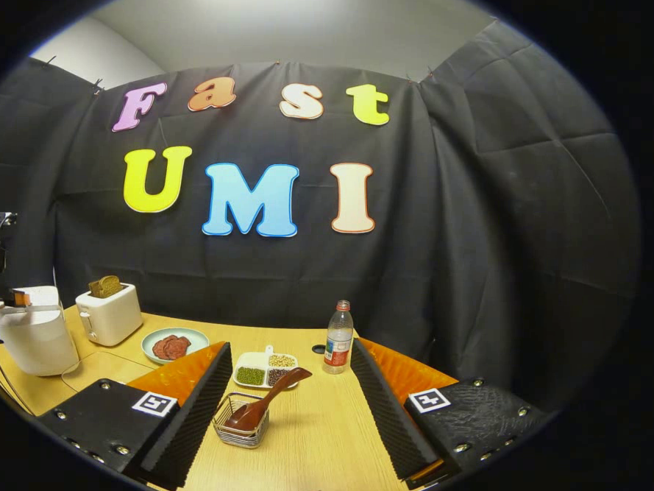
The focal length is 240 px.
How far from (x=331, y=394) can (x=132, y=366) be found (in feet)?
1.612

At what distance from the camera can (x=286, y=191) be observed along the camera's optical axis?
878 mm

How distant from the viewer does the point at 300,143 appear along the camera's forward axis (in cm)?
89.3

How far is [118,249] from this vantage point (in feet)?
2.368

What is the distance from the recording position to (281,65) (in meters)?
0.876

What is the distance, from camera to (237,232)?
84.5cm

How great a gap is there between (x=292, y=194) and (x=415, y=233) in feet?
1.667

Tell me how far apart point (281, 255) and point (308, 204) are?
247 millimetres

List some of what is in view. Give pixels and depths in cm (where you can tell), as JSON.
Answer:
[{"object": "white toaster", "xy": [109, 313], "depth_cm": 40.4}, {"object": "cooker", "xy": [34, 336]}, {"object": "divided dish", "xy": [262, 369], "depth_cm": 48.0}, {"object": "wooden table", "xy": [317, 447]}, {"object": "wire chopstick holder", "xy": [237, 426]}, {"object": "plastic bottle", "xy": [338, 338], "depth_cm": 50.1}]

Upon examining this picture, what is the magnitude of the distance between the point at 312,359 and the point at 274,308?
36.0cm

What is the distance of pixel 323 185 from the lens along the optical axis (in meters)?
0.903

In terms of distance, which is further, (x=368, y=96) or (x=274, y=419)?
(x=368, y=96)

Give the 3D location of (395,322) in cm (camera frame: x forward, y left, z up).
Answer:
(86.7, -28.1, -34.4)

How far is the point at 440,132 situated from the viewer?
0.851 meters

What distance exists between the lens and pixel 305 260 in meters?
0.887

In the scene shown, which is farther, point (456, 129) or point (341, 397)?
point (456, 129)

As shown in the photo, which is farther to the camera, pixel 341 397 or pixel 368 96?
pixel 368 96

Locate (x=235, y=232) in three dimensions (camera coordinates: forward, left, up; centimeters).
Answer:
(84.3, 34.6, 5.4)
